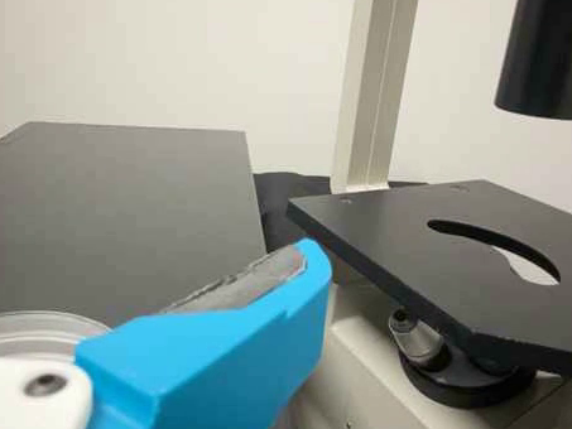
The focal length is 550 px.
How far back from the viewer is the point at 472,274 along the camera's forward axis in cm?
28.3

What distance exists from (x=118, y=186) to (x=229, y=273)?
16.6 cm

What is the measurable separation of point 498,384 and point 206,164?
30.1 cm

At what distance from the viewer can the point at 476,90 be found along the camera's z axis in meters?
1.096

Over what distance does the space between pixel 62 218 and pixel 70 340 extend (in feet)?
0.529

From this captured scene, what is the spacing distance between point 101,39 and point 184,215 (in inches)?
28.87

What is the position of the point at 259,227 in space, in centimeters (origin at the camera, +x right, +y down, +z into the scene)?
(-1.8, 0.9, 37.5)

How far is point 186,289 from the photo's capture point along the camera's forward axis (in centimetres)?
29.1

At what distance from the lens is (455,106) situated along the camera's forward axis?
1.105 m

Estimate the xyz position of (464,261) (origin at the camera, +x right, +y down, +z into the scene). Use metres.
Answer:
(0.091, 0.024, 0.294)

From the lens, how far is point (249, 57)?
3.315 ft

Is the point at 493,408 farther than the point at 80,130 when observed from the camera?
No

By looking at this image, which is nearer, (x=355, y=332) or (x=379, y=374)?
(x=379, y=374)

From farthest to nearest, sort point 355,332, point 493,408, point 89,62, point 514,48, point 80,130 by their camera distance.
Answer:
point 89,62
point 80,130
point 355,332
point 493,408
point 514,48

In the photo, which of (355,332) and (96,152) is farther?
(96,152)

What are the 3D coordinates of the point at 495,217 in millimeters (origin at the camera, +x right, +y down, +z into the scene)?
(132, 1, 362)

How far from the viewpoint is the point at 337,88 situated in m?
1.042

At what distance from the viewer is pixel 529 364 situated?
0.231 metres

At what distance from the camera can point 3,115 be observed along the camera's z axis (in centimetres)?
103.3

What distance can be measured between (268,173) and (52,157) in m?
0.586

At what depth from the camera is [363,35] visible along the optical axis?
38.7cm

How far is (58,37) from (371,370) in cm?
89.6

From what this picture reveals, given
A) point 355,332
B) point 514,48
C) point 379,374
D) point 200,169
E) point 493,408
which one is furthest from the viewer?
point 200,169
